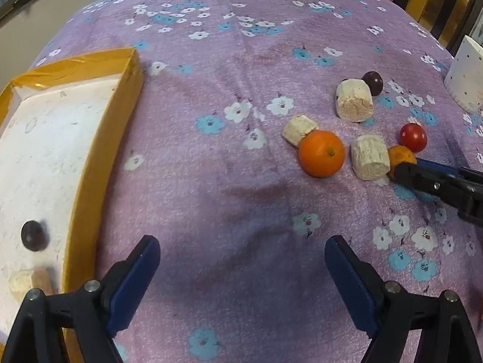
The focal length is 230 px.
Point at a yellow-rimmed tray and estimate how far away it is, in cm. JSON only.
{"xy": [51, 130], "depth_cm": 19.2}
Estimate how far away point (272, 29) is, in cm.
28.0
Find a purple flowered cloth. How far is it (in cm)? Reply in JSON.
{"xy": [241, 316], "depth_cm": 12.7}
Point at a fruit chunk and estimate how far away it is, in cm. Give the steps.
Pixel: (300, 125)
Opposite edges: (286, 139), (309, 118)
Apparent span = sqrt((309 - 286)^2 + (139 - 118)^2) = 31 px
Actual span ≈ 2.5 cm
Distance from the camera = focal length * actual span / apparent span = 230 * 2.5 / 31 = 18.5 cm
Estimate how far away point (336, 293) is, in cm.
13.3
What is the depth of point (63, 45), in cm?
29.2
